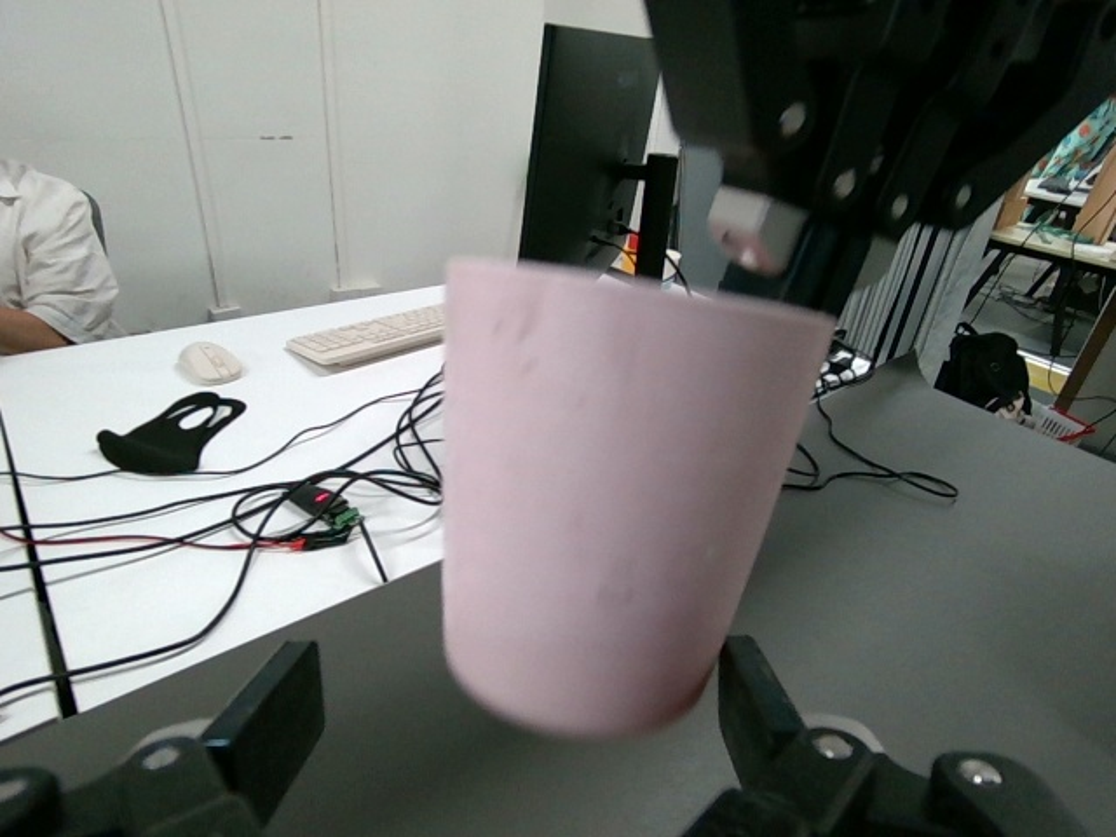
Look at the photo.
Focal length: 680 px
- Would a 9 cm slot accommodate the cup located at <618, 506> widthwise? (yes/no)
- yes
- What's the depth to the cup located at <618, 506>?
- 10.5 cm.
